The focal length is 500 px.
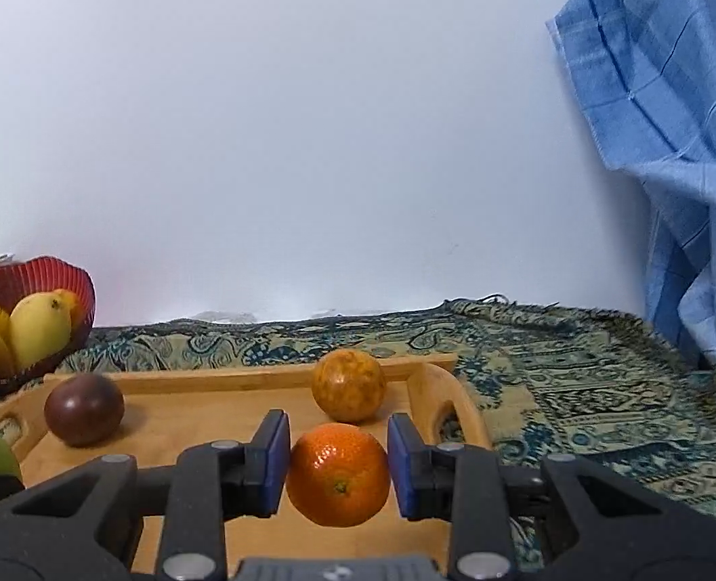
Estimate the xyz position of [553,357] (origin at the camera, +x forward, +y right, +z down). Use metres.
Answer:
(0.450, 0.185, 0.062)

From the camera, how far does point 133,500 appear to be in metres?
0.081

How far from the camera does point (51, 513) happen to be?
0.069 m

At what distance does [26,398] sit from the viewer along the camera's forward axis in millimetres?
350

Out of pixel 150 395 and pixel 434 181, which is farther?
pixel 434 181

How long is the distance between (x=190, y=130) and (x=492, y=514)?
2.201ft

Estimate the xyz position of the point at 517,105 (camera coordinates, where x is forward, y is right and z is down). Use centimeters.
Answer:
(61.9, 21.4, -24.6)

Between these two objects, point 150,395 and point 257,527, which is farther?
point 150,395

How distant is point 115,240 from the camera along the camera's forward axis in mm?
686

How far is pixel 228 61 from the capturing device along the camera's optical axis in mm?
612

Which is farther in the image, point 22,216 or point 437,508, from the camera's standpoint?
point 22,216

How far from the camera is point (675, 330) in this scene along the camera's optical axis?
24.50 inches

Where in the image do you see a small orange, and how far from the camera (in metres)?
(340, 475), 0.131 metres

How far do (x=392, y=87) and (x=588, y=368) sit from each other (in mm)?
420

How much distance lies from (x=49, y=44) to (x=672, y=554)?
2.805 ft

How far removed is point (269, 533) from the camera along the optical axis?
0.806ft

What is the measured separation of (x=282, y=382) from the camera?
0.402m

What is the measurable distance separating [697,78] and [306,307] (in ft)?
1.983
